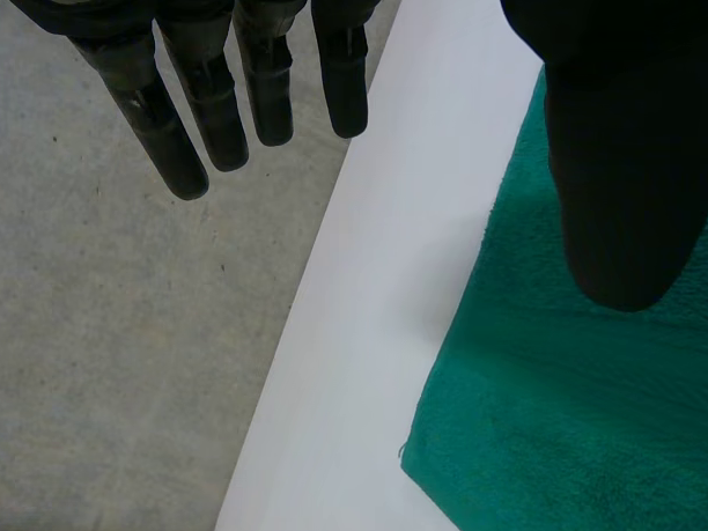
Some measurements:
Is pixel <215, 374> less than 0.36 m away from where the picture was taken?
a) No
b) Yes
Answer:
a)
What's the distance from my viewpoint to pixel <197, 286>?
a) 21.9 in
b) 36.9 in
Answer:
a)
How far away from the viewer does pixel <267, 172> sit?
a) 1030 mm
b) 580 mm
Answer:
b)
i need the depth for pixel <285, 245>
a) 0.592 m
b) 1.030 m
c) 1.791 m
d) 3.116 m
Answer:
a)
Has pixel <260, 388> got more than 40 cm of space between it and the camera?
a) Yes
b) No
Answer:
a)
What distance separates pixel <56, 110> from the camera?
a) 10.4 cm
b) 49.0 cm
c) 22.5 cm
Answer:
b)
